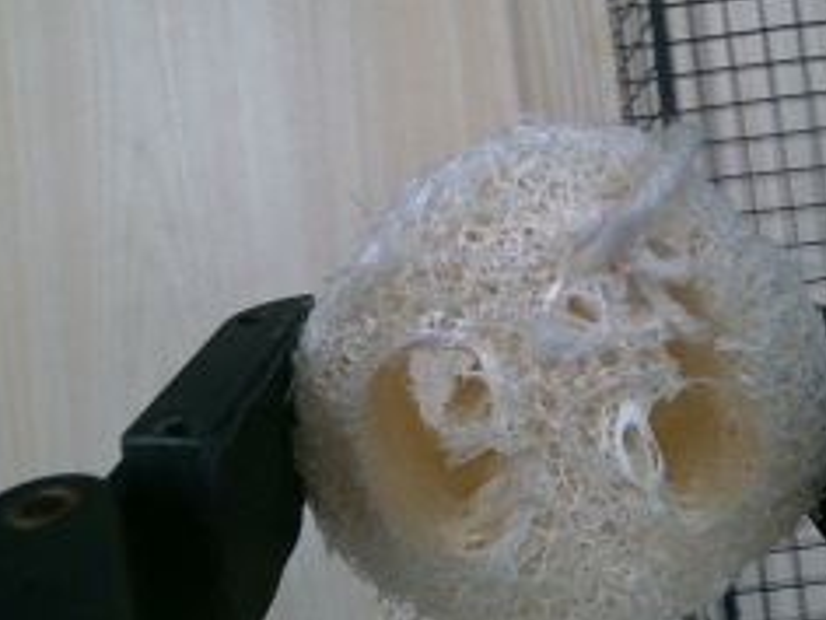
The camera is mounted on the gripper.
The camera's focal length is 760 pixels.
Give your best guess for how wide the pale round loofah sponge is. 0.052 meters.
